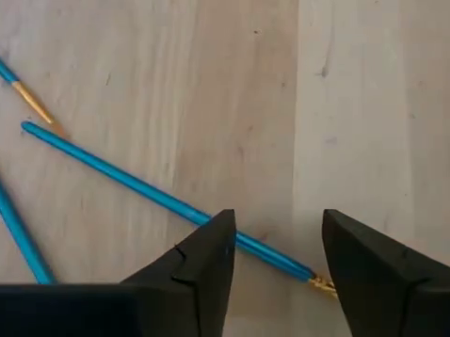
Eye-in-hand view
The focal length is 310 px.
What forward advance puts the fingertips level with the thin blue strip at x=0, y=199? 1.2 centimeters or so.
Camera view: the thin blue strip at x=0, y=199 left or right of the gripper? My answer: left.
